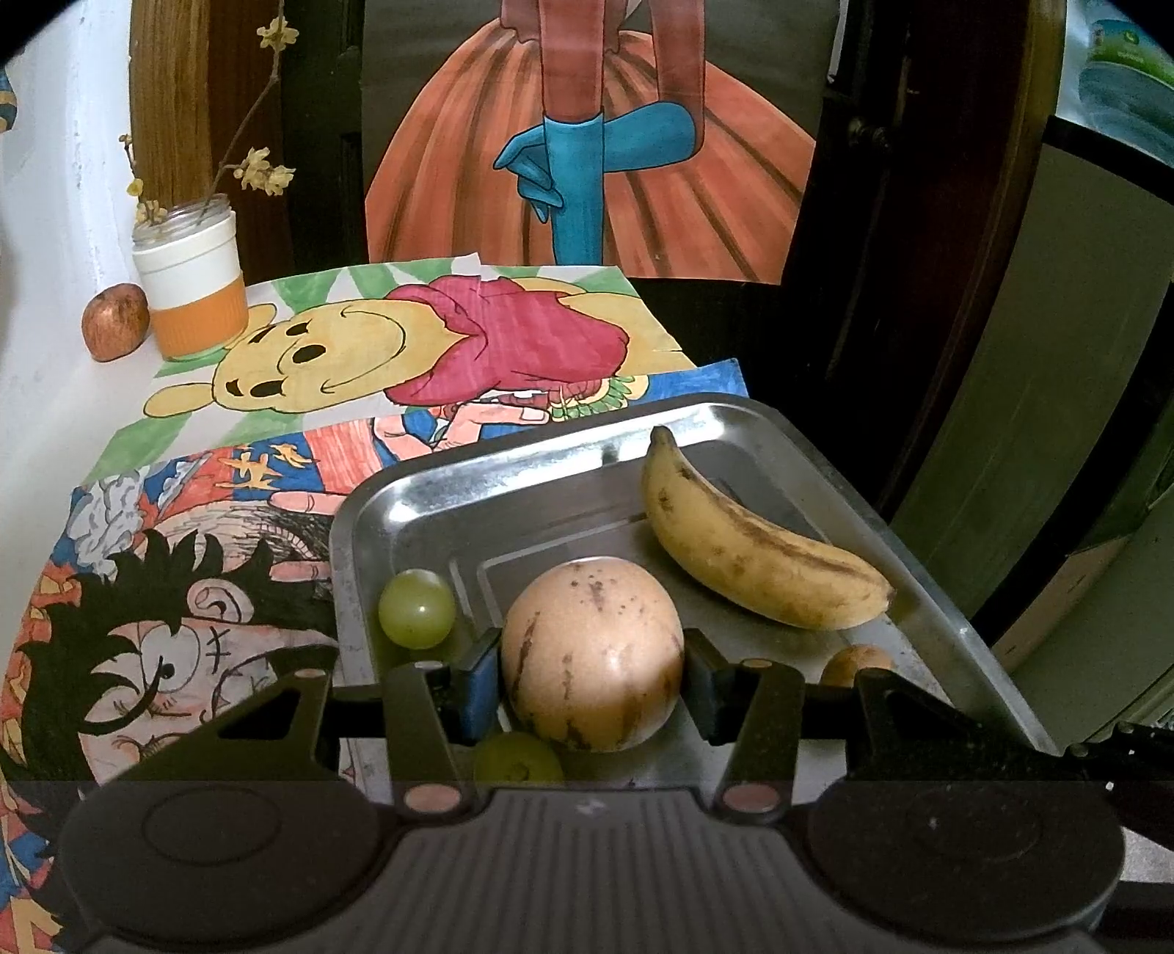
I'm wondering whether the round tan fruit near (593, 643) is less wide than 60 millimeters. yep
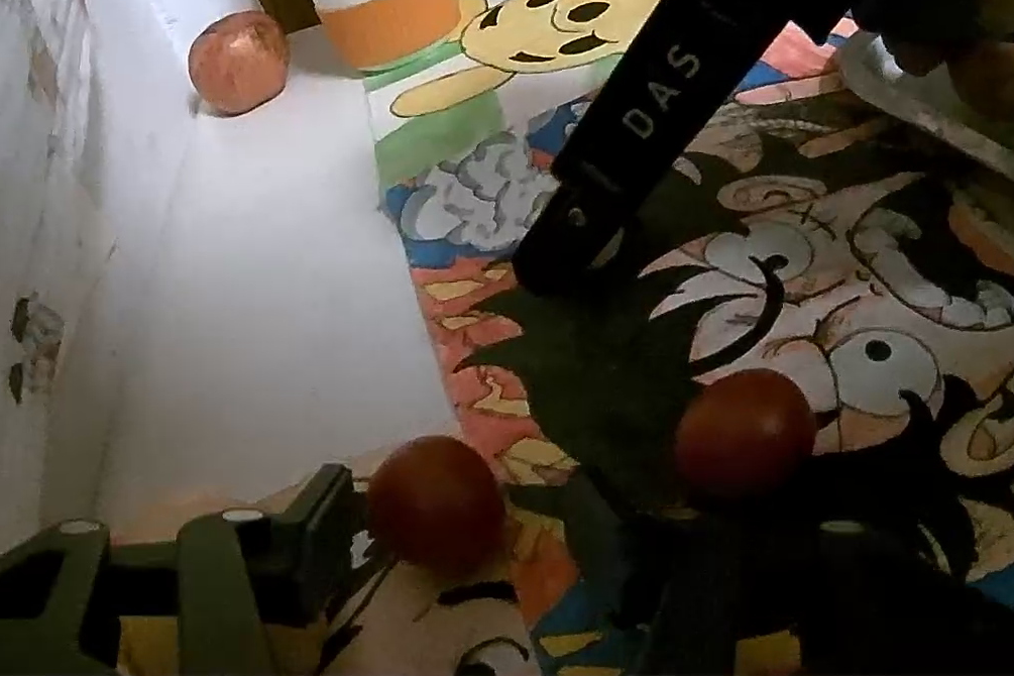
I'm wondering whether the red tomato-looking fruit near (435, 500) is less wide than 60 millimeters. yep
